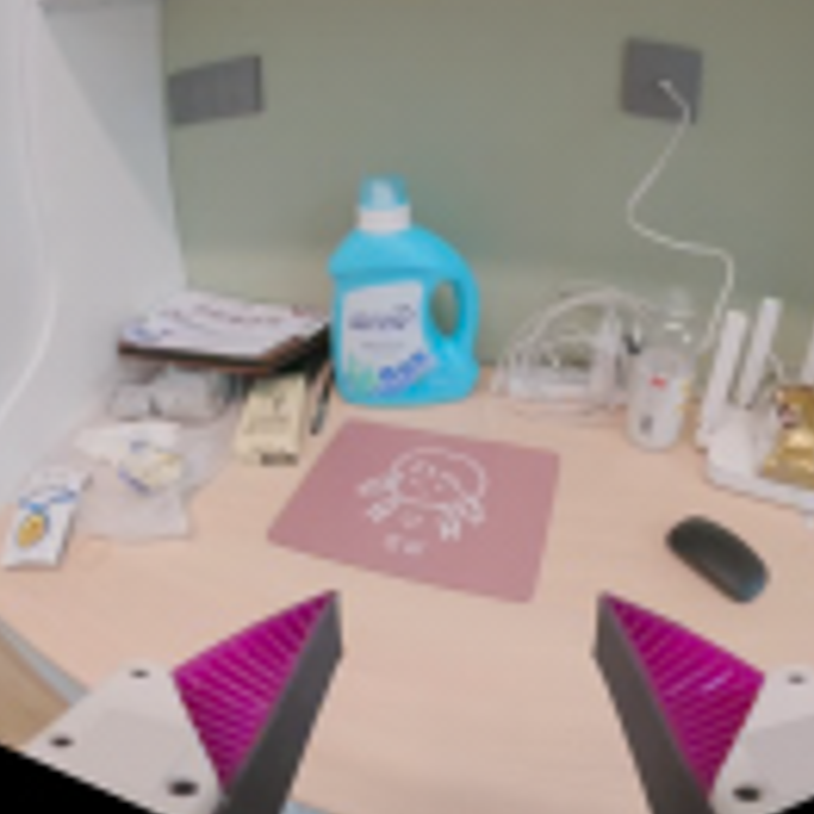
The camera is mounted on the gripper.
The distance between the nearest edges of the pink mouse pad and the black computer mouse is 4.5 inches.
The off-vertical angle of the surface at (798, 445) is 37 deg.
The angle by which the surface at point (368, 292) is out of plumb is 5 deg.
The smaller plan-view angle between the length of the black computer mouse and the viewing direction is 23 deg.
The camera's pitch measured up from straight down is 56 deg.
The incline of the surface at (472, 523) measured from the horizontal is 1 deg.
